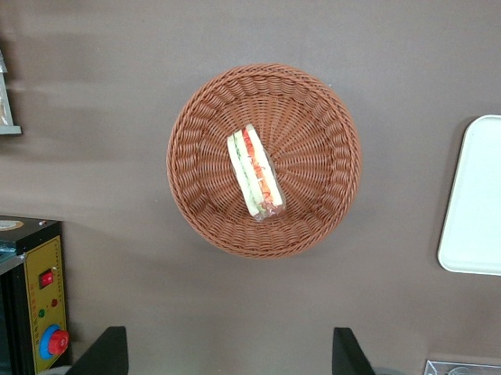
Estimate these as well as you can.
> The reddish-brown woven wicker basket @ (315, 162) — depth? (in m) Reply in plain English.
Relative to the camera, the reddish-brown woven wicker basket @ (315, 162) sits at a depth of 0.567 metres.
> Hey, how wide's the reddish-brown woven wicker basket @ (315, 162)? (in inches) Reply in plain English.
Edge to edge, the reddish-brown woven wicker basket @ (315, 162) spans 11.5 inches.
